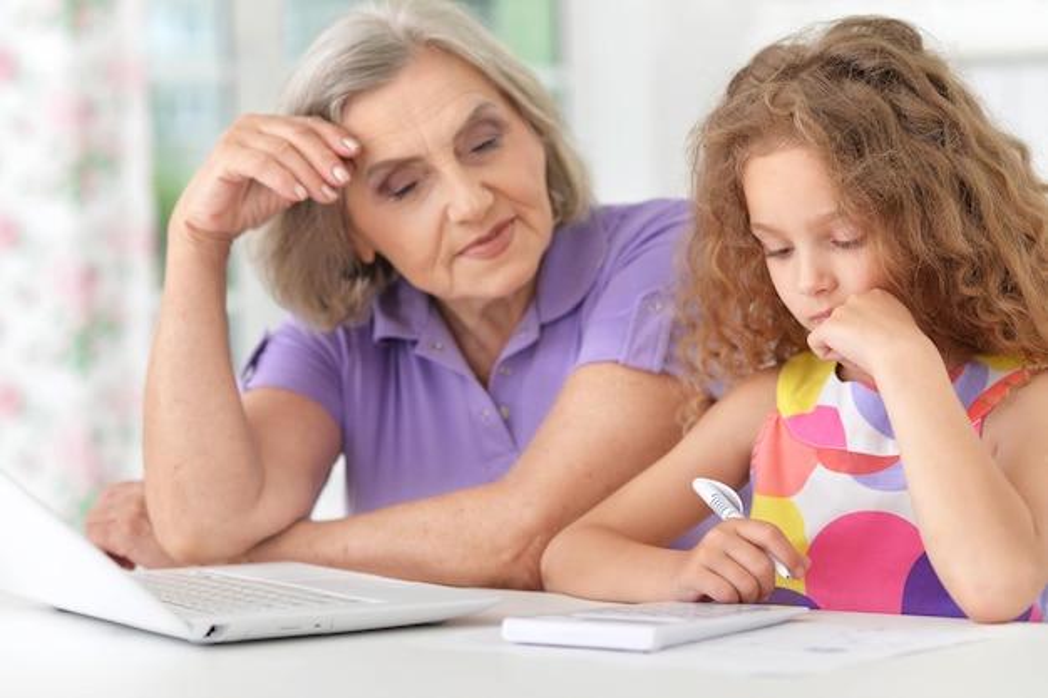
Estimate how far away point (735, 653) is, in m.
1.414
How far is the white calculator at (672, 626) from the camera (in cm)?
143.2
